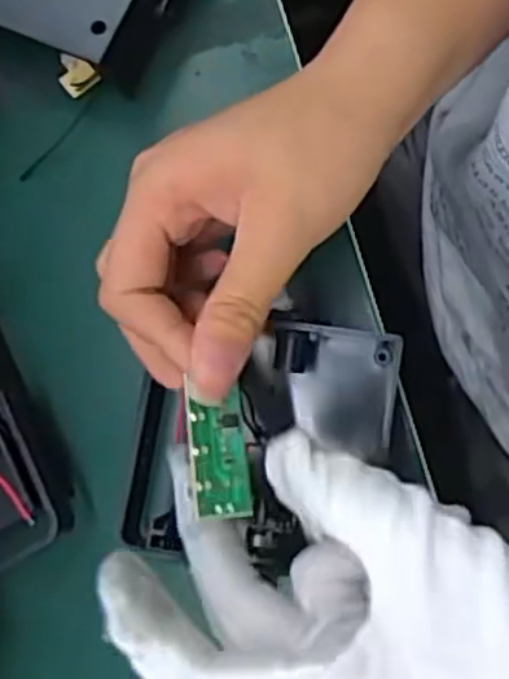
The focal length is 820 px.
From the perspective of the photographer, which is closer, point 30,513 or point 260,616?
point 260,616

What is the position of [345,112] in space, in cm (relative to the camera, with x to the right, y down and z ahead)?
(2.8, -7.3, 25.5)

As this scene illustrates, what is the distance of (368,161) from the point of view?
26.0 cm

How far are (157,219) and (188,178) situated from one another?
16mm

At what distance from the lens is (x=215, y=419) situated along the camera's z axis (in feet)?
0.852

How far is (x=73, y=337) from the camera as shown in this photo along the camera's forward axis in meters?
0.370

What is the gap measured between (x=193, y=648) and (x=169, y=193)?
0.414ft

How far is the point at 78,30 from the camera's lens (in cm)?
32.5

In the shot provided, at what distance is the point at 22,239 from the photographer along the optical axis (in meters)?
0.368

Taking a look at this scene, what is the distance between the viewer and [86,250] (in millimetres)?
368

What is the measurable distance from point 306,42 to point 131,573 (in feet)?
2.939

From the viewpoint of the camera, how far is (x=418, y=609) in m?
0.222

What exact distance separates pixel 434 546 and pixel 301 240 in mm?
97

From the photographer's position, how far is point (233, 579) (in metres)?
0.259

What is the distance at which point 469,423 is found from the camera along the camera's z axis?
1.698 ft

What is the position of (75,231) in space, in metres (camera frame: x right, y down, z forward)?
(-0.077, -0.048, 0.366)

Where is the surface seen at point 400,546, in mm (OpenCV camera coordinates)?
(40, 54, 232)

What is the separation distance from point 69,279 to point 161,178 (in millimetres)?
126

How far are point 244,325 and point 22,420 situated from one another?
116 mm
